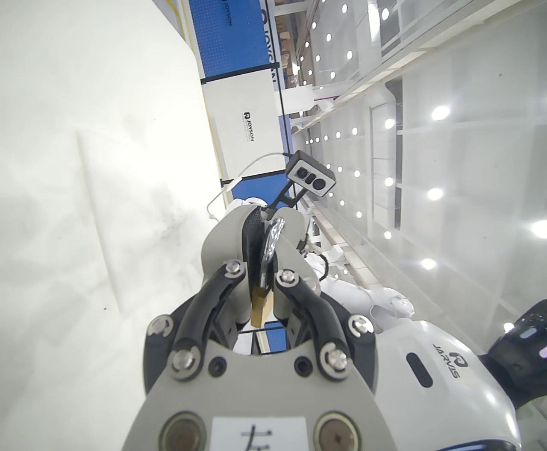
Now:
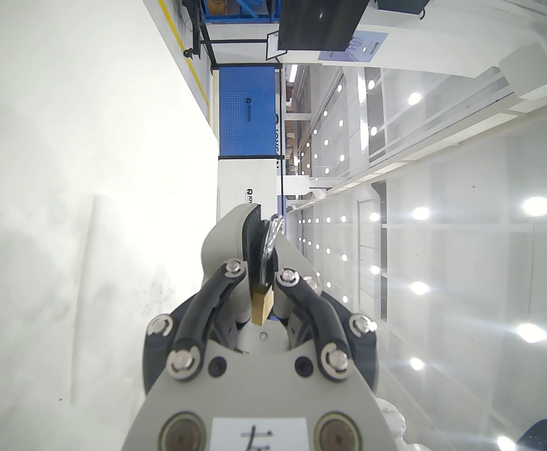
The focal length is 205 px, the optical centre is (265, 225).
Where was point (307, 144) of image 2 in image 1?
[306, 44]
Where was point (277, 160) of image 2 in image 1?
[273, 71]
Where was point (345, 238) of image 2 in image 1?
[357, 153]
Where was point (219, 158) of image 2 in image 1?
[204, 81]
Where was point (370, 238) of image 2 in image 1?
[384, 148]
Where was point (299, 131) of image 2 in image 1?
[294, 28]
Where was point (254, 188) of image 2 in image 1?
[251, 110]
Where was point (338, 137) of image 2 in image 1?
[342, 28]
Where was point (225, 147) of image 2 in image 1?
[209, 65]
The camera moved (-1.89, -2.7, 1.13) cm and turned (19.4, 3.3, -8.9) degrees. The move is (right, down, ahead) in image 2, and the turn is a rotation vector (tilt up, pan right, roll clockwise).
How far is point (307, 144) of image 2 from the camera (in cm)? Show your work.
Match in image 1: (306, 44)
Lens distortion: too large to triangulate
Depth ≈ 654.9 cm
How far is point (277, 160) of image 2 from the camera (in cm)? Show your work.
Match in image 1: (273, 71)
Lens distortion: small
Corrected for the turn = (273, 71) rotated by (-19.4, -3.3, 8.9) degrees = (276, 162)
Parallax in y = 162 - 160 = 2 px, too small to triangulate
Depth ≈ 323.9 cm
